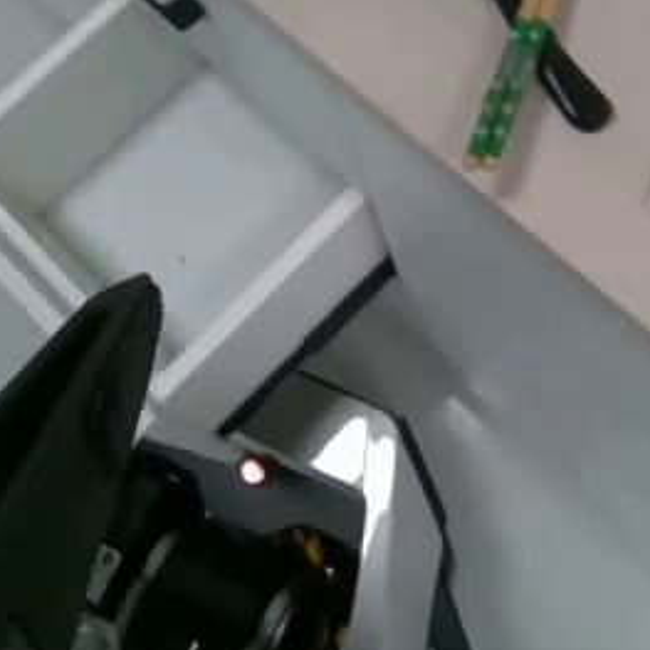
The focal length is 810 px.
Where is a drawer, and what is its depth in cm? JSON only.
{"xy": [117, 174], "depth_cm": 81.8}
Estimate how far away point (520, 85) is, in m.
0.321
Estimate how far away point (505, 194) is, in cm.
33.2
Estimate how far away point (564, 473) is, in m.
1.016
